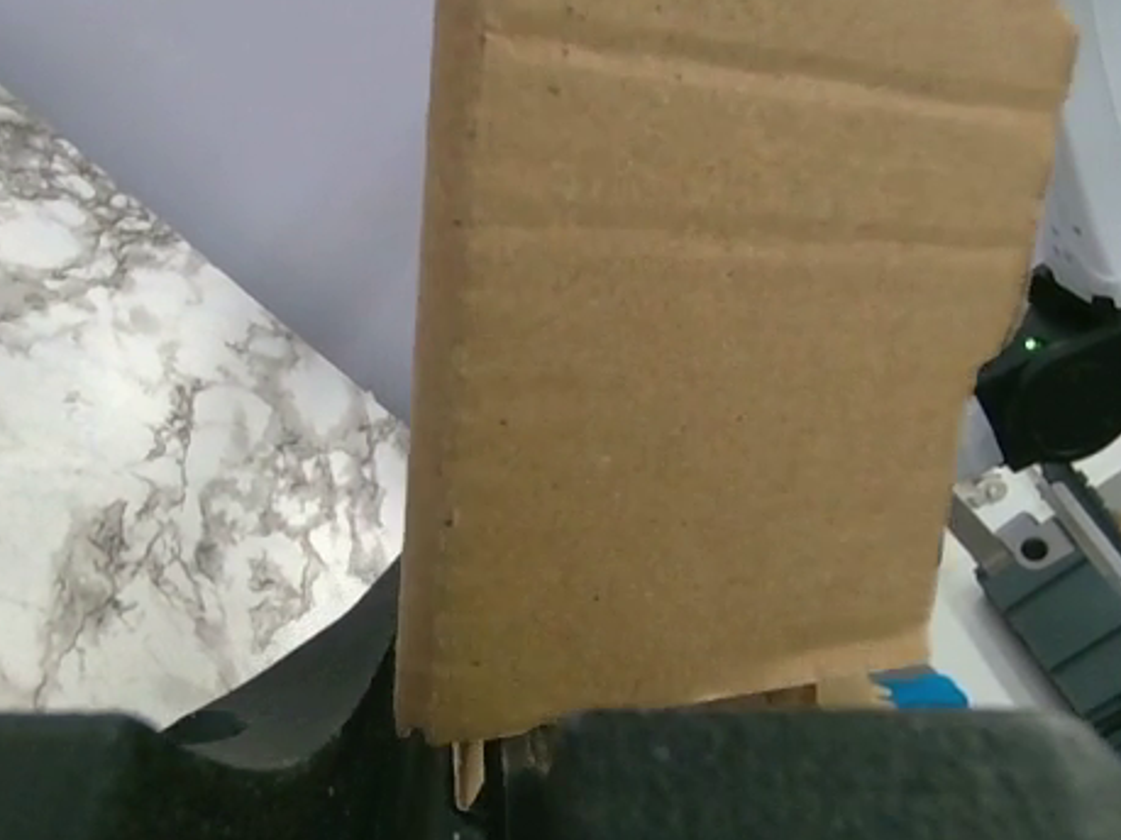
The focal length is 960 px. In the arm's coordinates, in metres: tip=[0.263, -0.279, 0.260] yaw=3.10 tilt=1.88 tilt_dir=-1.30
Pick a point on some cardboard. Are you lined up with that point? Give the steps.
Cardboard: pixel (748, 67)
Spot straight below the gripper: below the picture
Offset right in the picture ≈ -0.034 m
Offset up in the picture ≈ -0.050 m, after correcting for the viewing angle (in raw pixels, the point is above the landing spot)
Picture right, in the arm's axes = (cos(yaw), sin(yaw)) = (cos(3.10), sin(3.10)) = (-0.999, 0.042)
Picture up, in the arm's axes = (-sin(yaw), cos(yaw)) = (-0.042, -0.999)
Move = offset right × picture right + offset up × picture up = -0.034 × (-0.999, 0.042) + (-0.050) × (-0.042, -0.999) = (0.036, 0.049) m
Goal = tip + move = (0.263, -0.279) + (0.036, 0.049) = (0.299, -0.230) m
Distance to move = √(0.036² + 0.049²) = 0.061 m
Lined up (within 0.02 m)? 0.061 ≥ 0.02, so no
